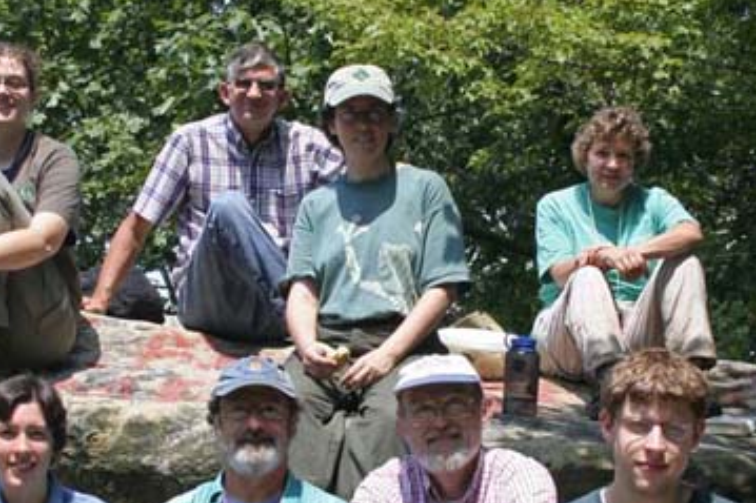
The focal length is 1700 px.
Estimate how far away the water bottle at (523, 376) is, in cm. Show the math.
Edges: (524, 335), (518, 417)
Real span ~ 35.3 cm
Span in the image = sqrt((524 - 518)**2 + (417 - 335)**2) = 82 px
Depth = focal length * real span / span in the image = 1700 * 35.3 / 82 = 731.8 cm
